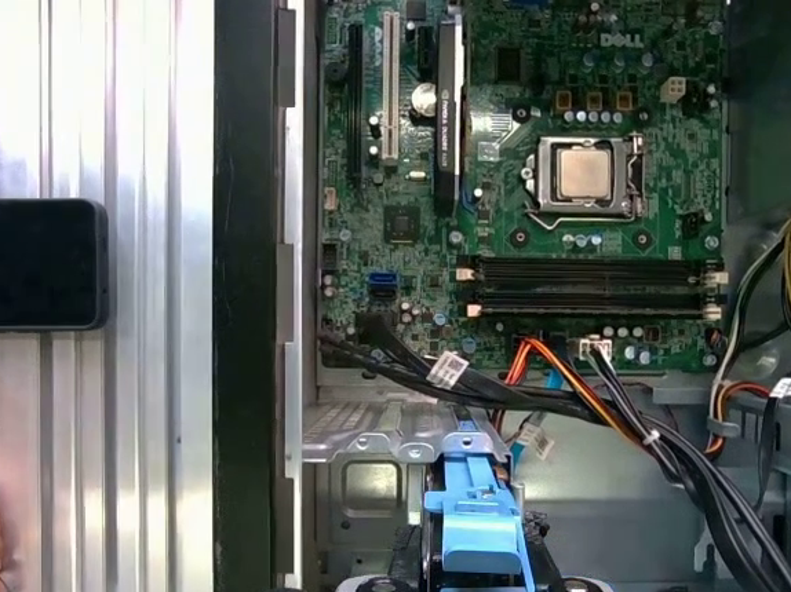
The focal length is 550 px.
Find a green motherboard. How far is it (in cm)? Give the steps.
Location: (521, 179)
Edge pixels: (323, 184), (721, 186)
Size in the image = sqrt((721 - 323)**2 + (186 - 184)**2) = 398 px
Actual size ~ 24.3 cm
Distance from the camera = focal length * actual size / size in the image = 550 * 24.3 / 398 = 33.6 cm
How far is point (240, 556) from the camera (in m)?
0.171
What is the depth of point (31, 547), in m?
0.341
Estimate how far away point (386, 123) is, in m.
0.315
